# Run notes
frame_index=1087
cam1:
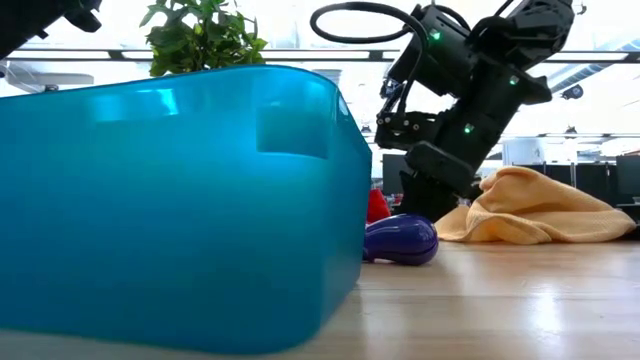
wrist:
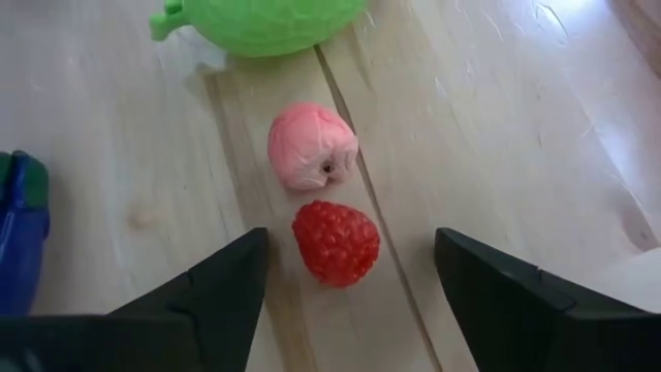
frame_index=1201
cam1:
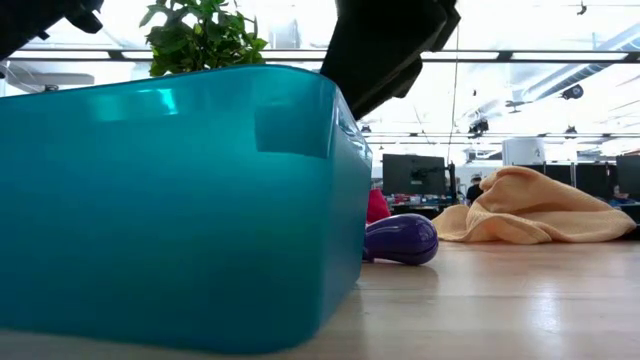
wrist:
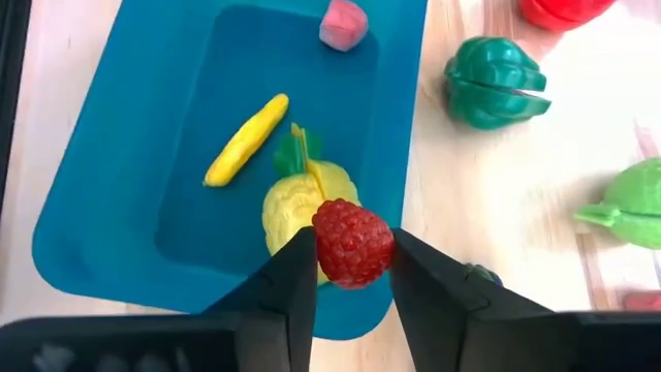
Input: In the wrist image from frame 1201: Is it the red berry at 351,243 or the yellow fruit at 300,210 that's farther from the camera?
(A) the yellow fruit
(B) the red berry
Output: (A) the yellow fruit
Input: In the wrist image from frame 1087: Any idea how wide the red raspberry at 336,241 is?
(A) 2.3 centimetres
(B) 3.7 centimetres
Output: (A) 2.3 centimetres
